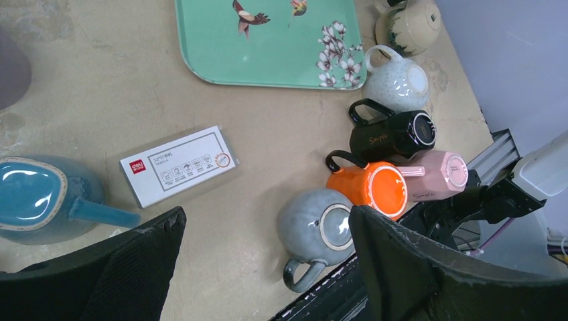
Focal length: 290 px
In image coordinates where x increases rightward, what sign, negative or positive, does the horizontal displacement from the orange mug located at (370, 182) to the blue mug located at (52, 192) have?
negative

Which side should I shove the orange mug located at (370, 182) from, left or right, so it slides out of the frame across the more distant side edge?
right

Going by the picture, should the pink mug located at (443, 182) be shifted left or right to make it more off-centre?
right

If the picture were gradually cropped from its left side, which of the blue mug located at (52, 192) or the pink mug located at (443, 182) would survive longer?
the pink mug

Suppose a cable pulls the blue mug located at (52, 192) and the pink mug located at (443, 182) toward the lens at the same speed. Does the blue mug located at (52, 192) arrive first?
yes

